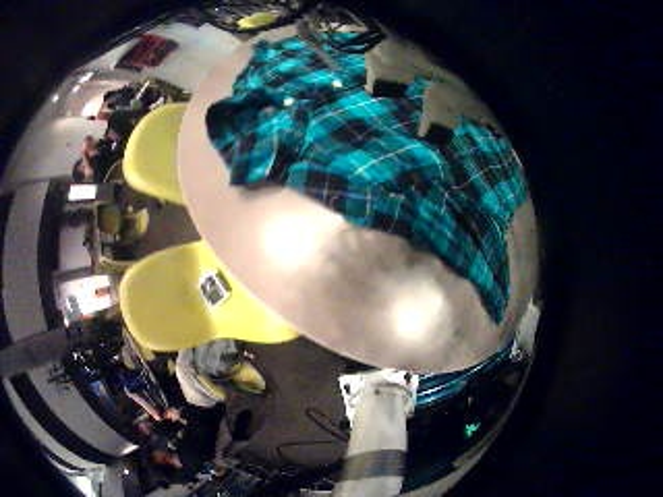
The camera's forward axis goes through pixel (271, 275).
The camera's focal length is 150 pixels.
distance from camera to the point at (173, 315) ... 63 cm
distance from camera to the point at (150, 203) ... 193 cm
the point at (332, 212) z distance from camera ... 14 cm
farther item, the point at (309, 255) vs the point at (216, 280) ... The point at (216, 280)
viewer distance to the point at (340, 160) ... 11 cm
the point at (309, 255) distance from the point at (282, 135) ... 13 cm
